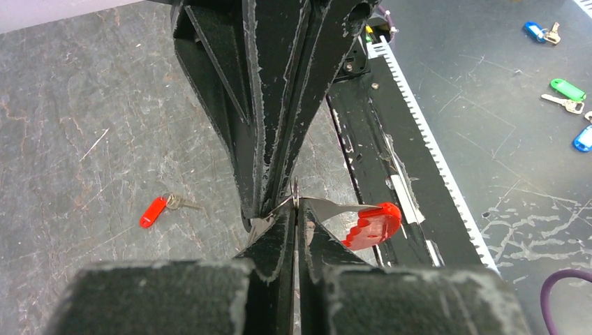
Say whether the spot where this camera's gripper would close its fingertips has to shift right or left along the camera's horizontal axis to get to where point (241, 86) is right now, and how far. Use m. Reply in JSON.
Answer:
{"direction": "left", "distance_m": 0.019}

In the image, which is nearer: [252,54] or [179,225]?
[252,54]

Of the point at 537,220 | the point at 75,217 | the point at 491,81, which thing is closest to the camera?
the point at 537,220

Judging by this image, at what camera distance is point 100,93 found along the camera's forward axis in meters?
0.55

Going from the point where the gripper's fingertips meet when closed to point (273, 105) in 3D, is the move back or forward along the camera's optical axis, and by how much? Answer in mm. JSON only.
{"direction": "back", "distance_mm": 58}

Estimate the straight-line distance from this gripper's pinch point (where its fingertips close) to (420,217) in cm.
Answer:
28.4

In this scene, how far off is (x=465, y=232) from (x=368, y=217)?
262mm

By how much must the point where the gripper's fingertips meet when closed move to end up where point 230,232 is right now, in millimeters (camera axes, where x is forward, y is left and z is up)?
(254, 93, -67)

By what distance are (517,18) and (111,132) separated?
0.72 meters

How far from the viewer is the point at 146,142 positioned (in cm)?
48.6

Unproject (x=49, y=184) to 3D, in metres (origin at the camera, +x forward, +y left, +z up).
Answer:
(0.468, 0.394, -0.025)

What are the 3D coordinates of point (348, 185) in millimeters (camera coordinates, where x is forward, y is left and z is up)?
(417, -66, -23)

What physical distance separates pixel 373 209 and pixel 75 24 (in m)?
0.80

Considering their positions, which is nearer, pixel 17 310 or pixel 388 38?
pixel 17 310

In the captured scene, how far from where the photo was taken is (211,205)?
42.4 centimetres

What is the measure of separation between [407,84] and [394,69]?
38 mm

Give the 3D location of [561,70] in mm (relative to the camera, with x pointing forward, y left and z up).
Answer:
(462, -403, 151)

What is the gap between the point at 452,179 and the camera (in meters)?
0.40

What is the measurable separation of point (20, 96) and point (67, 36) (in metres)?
0.16

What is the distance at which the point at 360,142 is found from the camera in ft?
1.46

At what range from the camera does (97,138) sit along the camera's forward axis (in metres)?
0.50

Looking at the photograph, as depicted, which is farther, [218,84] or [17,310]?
[17,310]

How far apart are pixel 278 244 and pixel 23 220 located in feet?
1.77

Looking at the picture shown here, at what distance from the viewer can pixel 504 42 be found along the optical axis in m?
0.50

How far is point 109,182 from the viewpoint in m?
0.46

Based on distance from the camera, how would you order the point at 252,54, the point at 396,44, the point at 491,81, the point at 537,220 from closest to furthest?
the point at 252,54
the point at 537,220
the point at 491,81
the point at 396,44

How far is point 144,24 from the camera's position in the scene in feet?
2.06
